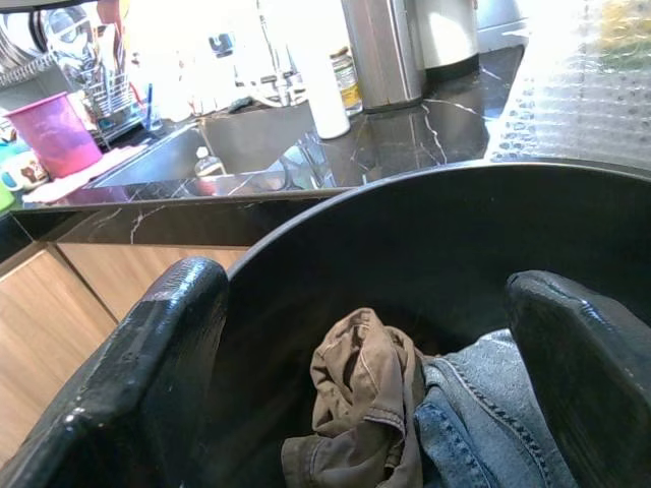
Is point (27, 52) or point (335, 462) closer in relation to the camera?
point (335, 462)

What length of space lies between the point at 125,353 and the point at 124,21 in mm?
1353

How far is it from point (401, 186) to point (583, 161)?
0.11 metres

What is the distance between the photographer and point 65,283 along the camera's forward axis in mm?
961

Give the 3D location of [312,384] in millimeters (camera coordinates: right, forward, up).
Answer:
(-15, 326, -112)

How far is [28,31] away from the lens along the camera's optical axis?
106.7 centimetres

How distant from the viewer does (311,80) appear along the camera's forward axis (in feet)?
2.16

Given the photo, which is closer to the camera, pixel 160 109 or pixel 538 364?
pixel 538 364

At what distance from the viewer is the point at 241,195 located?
24.27 inches

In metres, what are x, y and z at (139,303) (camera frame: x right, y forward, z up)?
(-0.035, 0.074, -0.011)

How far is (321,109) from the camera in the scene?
0.68 m

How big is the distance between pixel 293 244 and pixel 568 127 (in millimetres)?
191

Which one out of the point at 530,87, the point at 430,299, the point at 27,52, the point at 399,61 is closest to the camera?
the point at 530,87

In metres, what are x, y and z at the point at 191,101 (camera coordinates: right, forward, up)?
(-0.410, 1.188, 0.424)

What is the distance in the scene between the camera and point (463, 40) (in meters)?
0.71

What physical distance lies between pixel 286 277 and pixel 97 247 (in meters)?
0.80

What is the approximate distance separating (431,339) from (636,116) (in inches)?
8.74

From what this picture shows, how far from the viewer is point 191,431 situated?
0.07 metres

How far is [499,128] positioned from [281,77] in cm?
76.5

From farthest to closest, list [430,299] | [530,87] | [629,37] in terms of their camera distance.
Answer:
[430,299] > [530,87] > [629,37]

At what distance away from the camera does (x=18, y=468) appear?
0.05 m

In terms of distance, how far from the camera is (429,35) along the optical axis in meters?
0.70

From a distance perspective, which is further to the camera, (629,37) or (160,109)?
(160,109)
